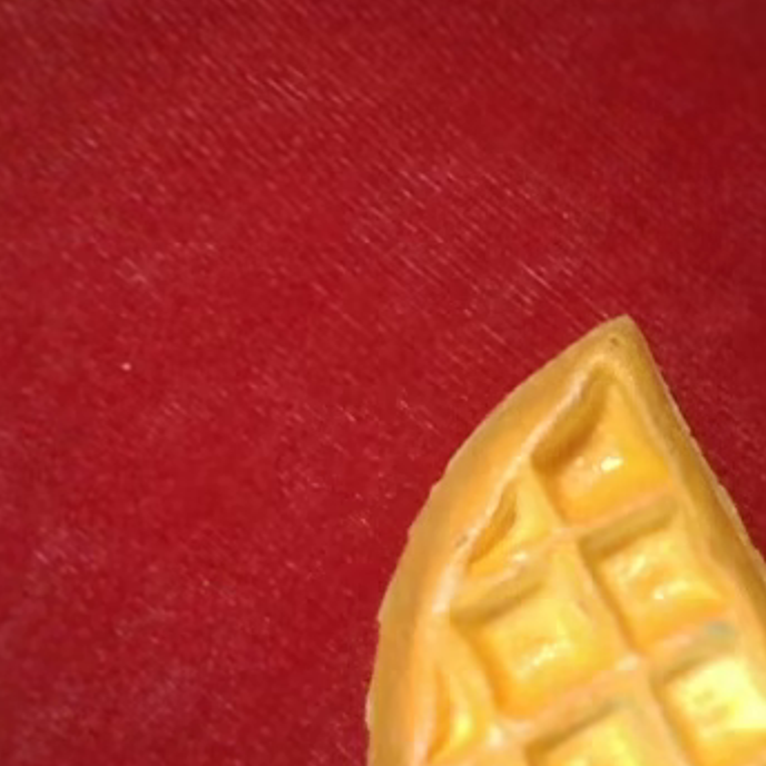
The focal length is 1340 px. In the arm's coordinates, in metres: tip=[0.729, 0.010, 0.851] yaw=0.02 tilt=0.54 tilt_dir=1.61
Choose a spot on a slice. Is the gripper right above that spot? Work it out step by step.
Slice: at (600, 684)
Where the gripper would land: (480, 642)
Error right in the image ≈ 0.018 m
Error up in the image ≈ -0.006 m
Image right, in the arm's axes = (cos(yaw), sin(yaw)) = (cos(0.02), sin(0.02)) = (1.000, 0.020)
Image up, in the arm's axes = (-sin(yaw), cos(yaw)) = (-0.020, 1.000)
Move = error right · image right + error up · image up = 0.018 · (1.000, 0.020) + (-0.006) · (-0.020, 1.000) = (0.018, -0.006) m
New position = tip + move = (0.729, 0.010) + (0.018, -0.006) = (0.747, 0.004) m
Distance to move = √(0.018² + (-0.006)²) = 0.019 m
Lined up (within 0.02 m)? 0.019 < 0.02, so yes
